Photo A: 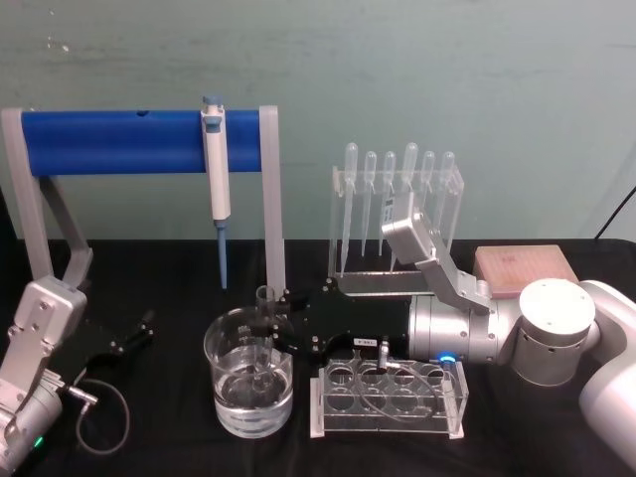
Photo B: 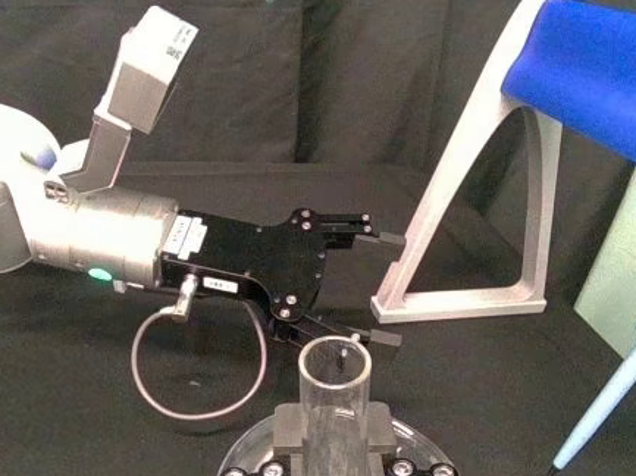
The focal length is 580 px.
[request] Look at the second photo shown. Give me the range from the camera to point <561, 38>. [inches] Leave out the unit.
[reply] 15.0
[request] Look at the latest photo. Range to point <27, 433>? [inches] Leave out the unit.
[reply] 14.2
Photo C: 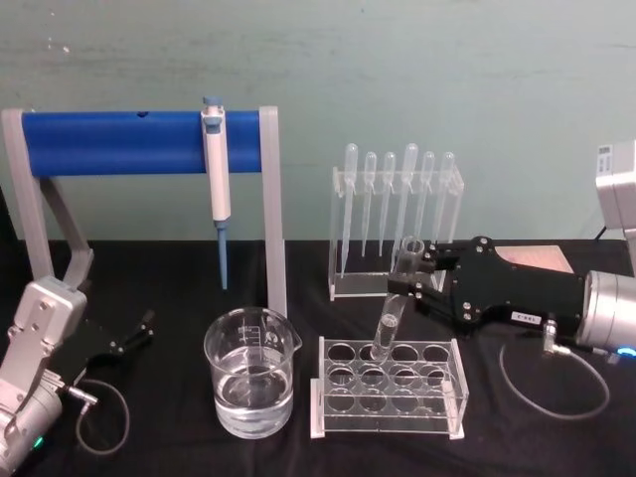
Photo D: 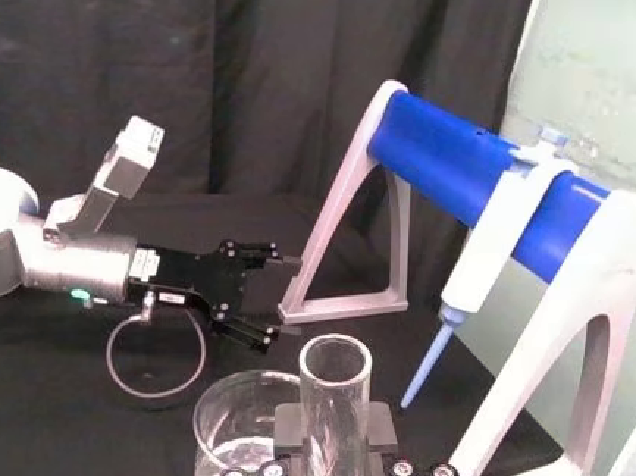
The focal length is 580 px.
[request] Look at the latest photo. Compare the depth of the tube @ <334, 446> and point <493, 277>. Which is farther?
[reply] point <493, 277>
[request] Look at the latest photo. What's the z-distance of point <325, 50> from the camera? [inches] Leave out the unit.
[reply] 35.1
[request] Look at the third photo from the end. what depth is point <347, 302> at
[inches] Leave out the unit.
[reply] 21.2
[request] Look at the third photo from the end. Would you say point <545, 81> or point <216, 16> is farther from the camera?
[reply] point <216, 16>
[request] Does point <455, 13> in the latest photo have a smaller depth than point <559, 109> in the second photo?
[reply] No
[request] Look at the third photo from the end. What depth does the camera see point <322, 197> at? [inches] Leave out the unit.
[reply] 28.7
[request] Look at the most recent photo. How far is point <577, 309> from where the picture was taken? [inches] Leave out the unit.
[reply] 14.5
